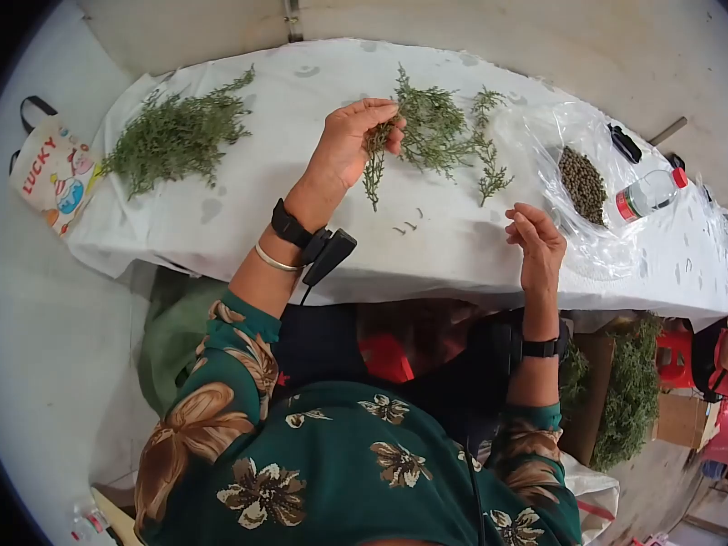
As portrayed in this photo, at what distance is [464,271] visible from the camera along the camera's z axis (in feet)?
1.280

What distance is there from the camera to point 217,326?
11.22 inches

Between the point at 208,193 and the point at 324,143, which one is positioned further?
the point at 208,193

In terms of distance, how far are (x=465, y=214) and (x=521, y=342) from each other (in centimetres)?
20.7

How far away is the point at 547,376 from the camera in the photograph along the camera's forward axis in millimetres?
306

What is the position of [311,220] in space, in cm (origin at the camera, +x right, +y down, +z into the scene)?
(-5.7, -5.6, 29.8)

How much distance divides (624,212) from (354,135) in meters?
0.477

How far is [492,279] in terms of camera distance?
15.34 inches

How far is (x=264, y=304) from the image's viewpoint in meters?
0.313

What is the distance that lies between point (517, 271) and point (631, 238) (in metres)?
0.297

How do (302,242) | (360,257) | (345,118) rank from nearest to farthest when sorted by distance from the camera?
(345,118) → (302,242) → (360,257)

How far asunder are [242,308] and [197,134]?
332mm

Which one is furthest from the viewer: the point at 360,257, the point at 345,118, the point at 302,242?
the point at 360,257

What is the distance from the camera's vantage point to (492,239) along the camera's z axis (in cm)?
39.5

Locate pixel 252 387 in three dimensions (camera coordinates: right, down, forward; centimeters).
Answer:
(-11.8, 11.7, 25.6)

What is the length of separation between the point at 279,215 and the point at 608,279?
557 millimetres

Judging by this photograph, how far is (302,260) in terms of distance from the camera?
12.36 inches

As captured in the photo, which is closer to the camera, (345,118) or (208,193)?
(345,118)

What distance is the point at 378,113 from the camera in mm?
264

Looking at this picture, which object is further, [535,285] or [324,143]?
[535,285]

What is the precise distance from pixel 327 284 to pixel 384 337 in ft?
1.517

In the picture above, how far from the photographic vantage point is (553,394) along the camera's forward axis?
306mm

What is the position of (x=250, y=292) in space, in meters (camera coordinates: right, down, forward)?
(-0.132, 0.022, 0.304)
